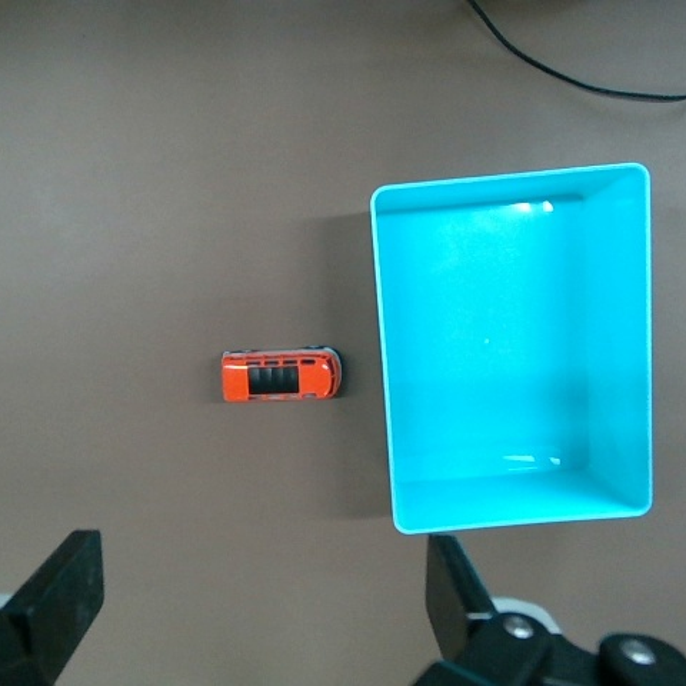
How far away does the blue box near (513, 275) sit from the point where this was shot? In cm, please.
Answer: About 58.4 cm.
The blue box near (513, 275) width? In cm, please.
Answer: About 25.2 cm.
